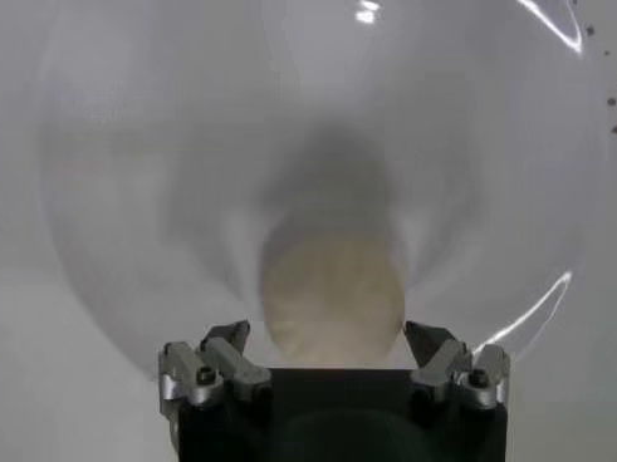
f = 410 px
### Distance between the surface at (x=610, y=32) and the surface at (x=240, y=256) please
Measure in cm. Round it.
27

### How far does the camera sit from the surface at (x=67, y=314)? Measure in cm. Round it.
25

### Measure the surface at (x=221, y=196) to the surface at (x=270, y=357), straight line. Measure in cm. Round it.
11

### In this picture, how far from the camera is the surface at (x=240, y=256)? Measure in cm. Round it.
25

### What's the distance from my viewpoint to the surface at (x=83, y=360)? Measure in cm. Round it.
25

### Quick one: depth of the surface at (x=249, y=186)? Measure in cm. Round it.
25

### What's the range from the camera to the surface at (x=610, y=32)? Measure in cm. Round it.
26

